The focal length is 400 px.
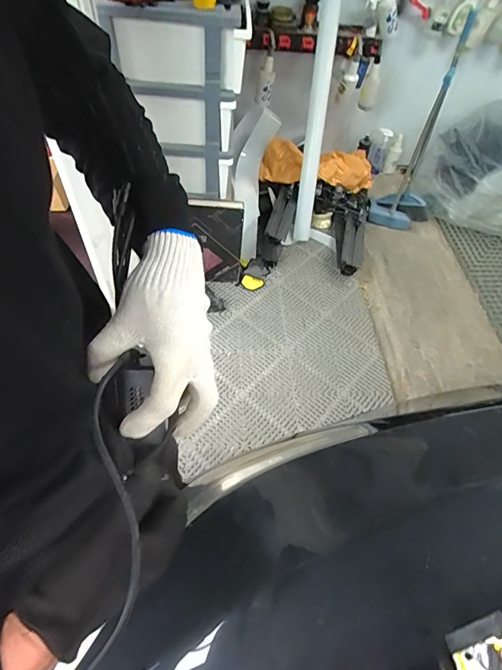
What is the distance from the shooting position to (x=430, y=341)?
1487 millimetres

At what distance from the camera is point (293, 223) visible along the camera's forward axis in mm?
1712

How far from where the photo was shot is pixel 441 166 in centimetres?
144.5

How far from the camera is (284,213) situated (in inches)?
66.34

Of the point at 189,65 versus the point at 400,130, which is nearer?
the point at 189,65

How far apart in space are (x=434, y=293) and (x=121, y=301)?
4.875ft

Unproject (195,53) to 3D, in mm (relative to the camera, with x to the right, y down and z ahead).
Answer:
(-143, -731, 1031)

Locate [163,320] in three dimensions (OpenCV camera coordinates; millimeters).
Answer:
(-75, -12, 339)

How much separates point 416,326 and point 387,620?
127.8 cm

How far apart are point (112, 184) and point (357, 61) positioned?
128.7cm

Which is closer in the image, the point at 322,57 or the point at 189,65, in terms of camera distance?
the point at 189,65

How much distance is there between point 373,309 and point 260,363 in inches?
19.87

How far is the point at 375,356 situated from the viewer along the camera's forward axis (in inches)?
59.16

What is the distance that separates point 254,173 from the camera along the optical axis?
167.7cm

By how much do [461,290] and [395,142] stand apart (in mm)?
635

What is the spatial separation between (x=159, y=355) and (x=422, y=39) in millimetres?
1285

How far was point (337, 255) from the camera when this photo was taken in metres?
1.694

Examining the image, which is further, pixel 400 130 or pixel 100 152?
pixel 400 130

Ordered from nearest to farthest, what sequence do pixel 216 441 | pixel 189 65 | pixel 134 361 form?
pixel 134 361 < pixel 189 65 < pixel 216 441

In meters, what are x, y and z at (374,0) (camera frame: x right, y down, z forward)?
(0.345, -0.933, 1.109)

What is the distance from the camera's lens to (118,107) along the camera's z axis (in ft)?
1.244

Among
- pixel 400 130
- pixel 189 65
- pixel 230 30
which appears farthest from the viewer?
pixel 400 130

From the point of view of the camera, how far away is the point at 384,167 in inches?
67.33
